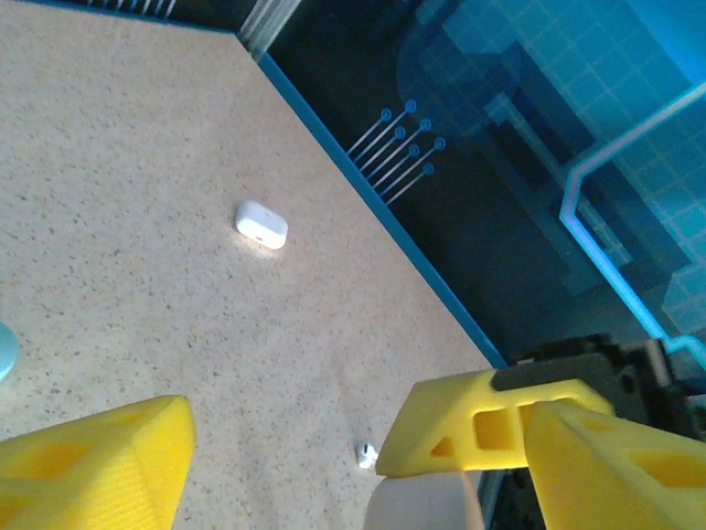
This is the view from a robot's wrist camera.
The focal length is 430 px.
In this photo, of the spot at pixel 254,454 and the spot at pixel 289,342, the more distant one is the spot at pixel 289,342.
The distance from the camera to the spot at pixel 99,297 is 0.321 meters.
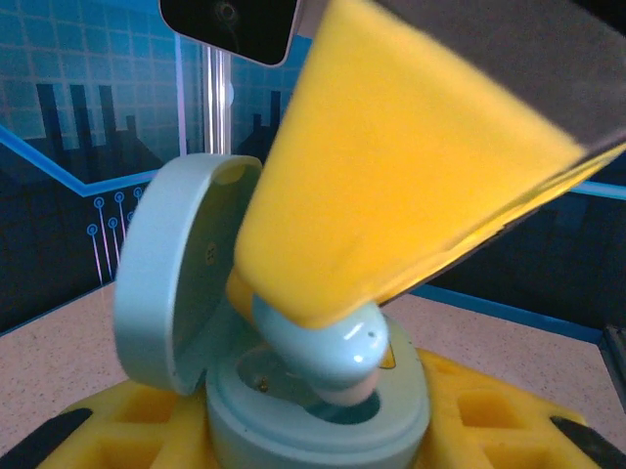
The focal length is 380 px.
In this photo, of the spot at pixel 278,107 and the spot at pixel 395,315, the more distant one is the spot at pixel 278,107.
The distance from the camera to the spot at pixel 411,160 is 0.041 meters.
